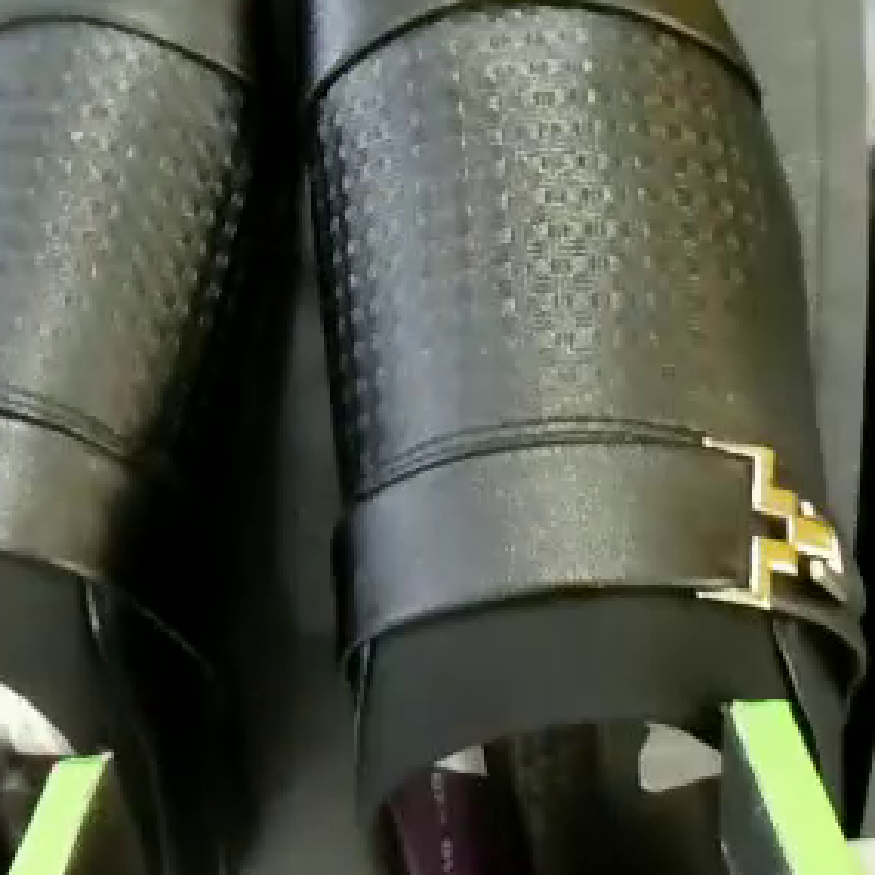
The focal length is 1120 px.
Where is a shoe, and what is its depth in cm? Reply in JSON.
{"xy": [565, 297], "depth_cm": 16.3}
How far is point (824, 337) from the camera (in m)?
0.218
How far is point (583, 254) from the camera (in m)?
0.165
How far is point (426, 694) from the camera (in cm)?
15.1
